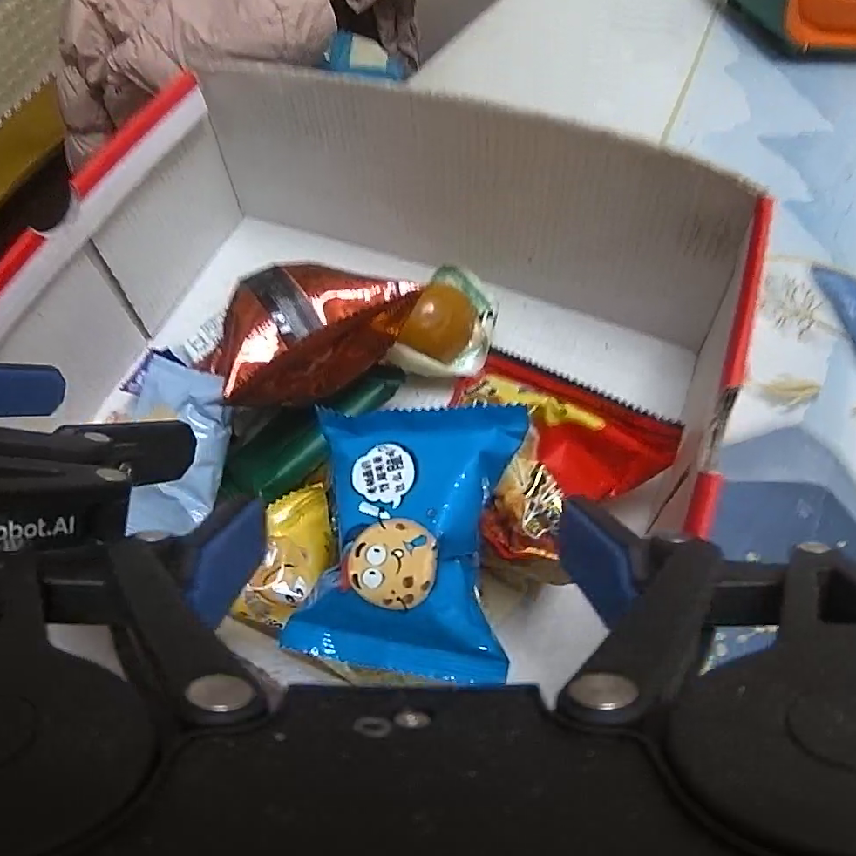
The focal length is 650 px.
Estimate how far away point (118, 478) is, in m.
0.125
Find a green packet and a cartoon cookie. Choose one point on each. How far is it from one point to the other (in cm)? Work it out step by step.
Green packet: pixel (280, 455), depth ≈ 25.4 cm
Cartoon cookie: pixel (391, 561), depth ≈ 16.7 cm
Gap across the image ≈ 5.0 cm
Depth gap = 25.4 - 16.7 = 8.7 cm
Distance = √(gap across the image² + depth gap²) = √(5.0² + 8.7²) = 10.0 cm
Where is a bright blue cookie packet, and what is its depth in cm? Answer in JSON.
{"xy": [416, 478], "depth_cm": 18.2}
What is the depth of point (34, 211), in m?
1.493
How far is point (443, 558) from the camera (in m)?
0.172
